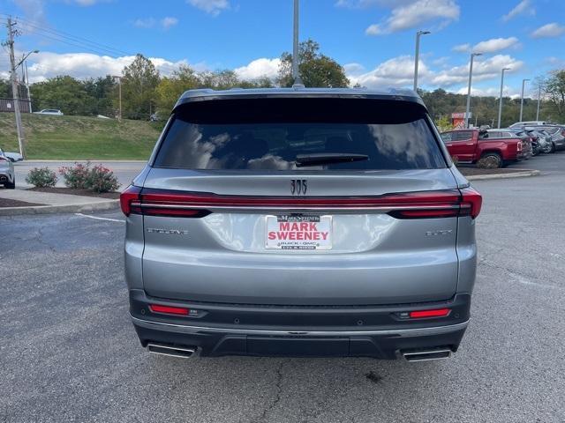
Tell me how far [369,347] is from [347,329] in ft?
0.56

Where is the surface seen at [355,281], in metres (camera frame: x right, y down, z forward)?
(0.38, 0.37, 2.41)

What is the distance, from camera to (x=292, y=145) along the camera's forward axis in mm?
2711

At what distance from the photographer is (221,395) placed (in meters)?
3.02

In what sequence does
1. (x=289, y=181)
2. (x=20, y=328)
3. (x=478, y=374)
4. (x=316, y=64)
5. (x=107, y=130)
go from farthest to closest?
(x=107, y=130) → (x=316, y=64) → (x=20, y=328) → (x=478, y=374) → (x=289, y=181)

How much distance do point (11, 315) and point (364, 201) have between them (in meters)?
3.66

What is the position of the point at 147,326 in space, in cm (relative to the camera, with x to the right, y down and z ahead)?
(-77, 66, 264)

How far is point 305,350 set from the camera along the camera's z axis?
2525 millimetres

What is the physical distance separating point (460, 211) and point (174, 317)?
168 cm

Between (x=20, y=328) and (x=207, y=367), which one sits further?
(x=20, y=328)

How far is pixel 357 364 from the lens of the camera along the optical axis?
3416mm

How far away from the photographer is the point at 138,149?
168 feet

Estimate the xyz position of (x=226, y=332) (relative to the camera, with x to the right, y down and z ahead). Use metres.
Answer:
(-0.31, 0.67, 2.53)

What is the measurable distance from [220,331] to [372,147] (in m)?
1.36

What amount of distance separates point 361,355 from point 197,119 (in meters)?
1.71

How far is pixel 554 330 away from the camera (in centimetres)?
400

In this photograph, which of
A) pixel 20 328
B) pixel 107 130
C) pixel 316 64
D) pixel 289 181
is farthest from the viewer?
pixel 107 130

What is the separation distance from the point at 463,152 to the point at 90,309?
20645mm

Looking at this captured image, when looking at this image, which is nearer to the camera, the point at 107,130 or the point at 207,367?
the point at 207,367

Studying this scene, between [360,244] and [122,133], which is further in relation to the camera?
[122,133]

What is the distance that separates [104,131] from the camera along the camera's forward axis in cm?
5591

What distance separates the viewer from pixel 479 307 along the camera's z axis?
4496 mm

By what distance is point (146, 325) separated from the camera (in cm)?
264
